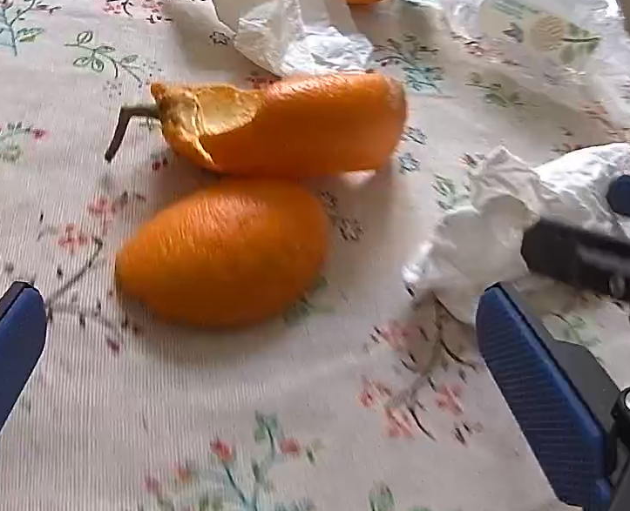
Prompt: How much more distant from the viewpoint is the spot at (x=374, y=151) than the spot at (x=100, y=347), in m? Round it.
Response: 0.04 m.

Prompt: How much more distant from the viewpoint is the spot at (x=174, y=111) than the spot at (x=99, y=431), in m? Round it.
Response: 0.03 m.

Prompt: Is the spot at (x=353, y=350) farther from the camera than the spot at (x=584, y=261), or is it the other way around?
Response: The spot at (x=353, y=350).

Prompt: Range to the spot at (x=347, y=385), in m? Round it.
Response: 0.16 m.

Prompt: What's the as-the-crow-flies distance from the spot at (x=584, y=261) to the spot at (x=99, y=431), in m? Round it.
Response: 0.14 m.

